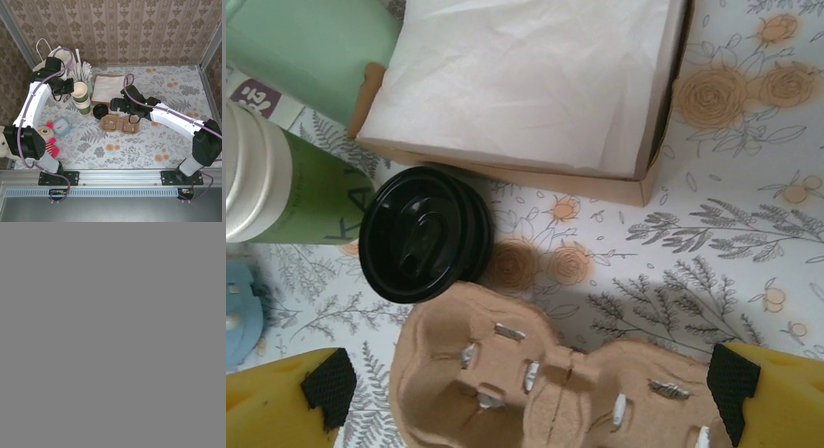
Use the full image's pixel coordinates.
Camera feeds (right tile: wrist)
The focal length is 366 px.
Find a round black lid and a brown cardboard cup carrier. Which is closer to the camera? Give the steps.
Round black lid: at (423, 235), depth ≈ 25.3 cm
Brown cardboard cup carrier: at (553, 374), depth ≈ 19.9 cm
Depths: 19.9 < 25.3
Answer: brown cardboard cup carrier
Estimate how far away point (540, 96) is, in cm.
22.3
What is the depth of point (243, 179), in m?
0.189
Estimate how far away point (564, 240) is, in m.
0.251
